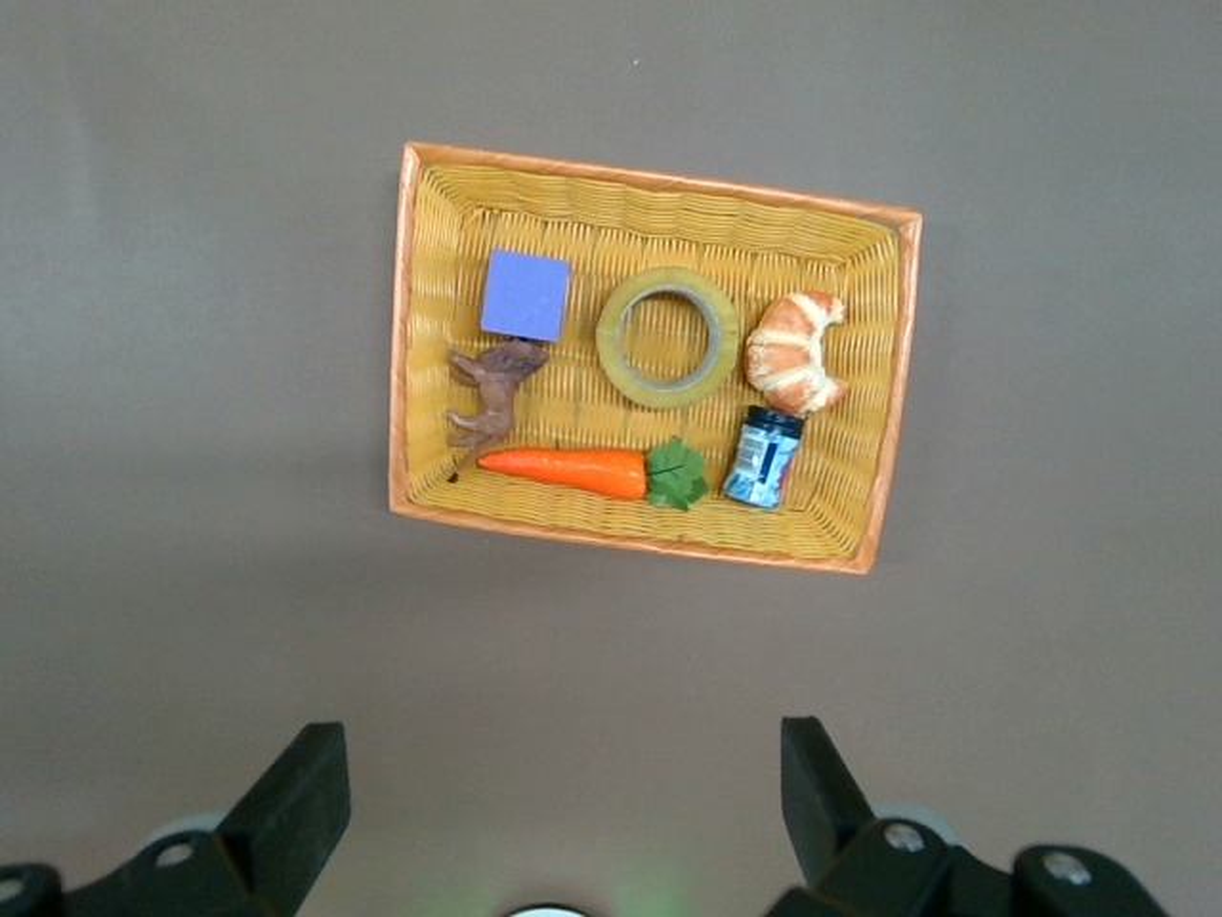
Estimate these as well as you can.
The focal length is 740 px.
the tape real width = 114 millimeters
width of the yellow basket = 395 millimeters
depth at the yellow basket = 592 millimeters
